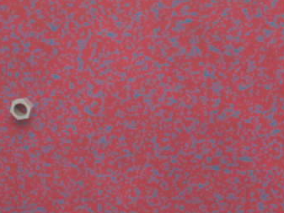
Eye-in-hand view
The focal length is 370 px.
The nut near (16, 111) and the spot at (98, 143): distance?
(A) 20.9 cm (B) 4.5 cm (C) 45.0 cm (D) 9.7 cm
(B)
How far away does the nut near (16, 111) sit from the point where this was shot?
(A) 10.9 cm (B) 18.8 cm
(B)
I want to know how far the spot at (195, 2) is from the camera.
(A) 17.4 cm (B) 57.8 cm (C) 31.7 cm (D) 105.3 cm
(A)
